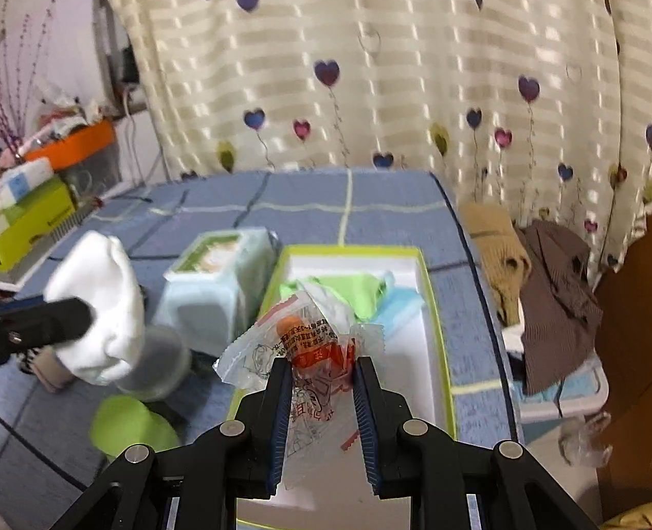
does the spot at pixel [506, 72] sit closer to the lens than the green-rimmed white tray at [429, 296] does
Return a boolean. false
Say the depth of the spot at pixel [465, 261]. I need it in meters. about 0.35 m
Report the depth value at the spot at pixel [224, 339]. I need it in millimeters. about 247 mm
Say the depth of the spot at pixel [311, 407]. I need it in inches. about 4 in
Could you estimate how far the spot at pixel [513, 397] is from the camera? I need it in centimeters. about 21 cm
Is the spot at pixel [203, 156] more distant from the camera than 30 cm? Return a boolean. true
